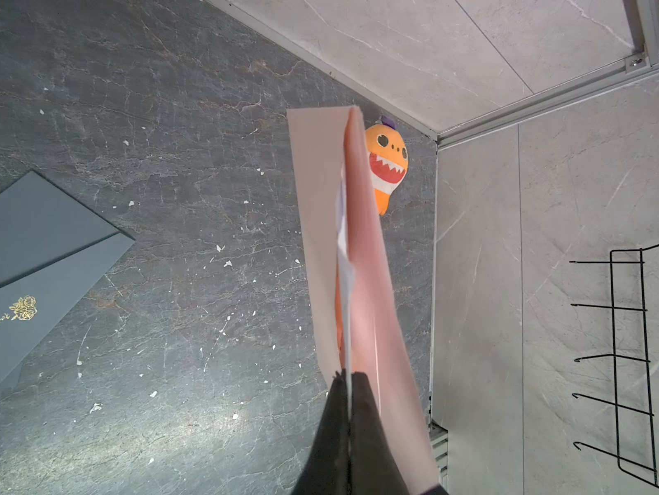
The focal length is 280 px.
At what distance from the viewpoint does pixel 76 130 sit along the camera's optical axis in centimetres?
32.6

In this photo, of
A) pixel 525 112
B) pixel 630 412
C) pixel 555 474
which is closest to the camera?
pixel 630 412

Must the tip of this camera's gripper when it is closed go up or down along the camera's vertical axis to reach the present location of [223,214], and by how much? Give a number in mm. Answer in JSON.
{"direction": "up", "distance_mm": 93}

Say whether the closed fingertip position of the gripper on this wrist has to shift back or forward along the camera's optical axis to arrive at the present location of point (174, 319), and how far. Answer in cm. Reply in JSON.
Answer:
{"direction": "forward", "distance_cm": 27.9}

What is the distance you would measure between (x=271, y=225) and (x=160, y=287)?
0.549 feet

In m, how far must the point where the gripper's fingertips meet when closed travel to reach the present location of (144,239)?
0.356

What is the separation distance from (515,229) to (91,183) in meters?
0.765

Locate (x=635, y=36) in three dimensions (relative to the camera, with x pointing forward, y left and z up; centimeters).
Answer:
(40.9, -51.1, 32.9)

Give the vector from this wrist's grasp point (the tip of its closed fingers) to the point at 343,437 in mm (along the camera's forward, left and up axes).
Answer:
(-27, 4, 3)

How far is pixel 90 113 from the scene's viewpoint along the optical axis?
333 millimetres

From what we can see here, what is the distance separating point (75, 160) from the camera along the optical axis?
1.068 ft

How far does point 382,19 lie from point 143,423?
0.636 metres

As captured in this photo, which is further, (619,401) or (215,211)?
(619,401)

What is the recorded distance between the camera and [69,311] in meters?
0.321

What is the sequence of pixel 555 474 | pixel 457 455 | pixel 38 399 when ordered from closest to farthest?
pixel 38 399, pixel 555 474, pixel 457 455

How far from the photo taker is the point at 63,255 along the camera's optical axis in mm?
316

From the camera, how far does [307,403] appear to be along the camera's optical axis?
482mm

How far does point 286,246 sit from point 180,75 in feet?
0.879

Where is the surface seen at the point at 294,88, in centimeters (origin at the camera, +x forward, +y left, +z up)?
(48.5, 6.0, 26.5)

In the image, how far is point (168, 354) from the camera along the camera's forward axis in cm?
37.1

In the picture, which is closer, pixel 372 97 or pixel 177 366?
pixel 177 366

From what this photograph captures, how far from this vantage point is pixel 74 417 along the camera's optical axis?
32.2 centimetres

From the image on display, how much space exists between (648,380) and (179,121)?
2.674 feet

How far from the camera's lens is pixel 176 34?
38.4 cm

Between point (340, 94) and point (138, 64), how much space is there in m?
0.329

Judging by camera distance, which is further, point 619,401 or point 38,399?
point 619,401

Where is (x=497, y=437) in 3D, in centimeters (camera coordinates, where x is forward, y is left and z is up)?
(61.4, -38.2, -40.0)
